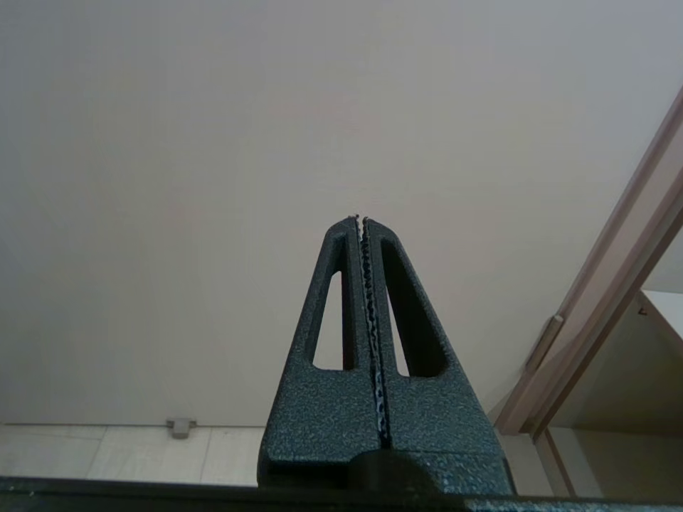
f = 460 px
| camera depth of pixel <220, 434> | 32 in |
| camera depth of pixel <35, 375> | 28 in |
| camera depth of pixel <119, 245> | 23 in |
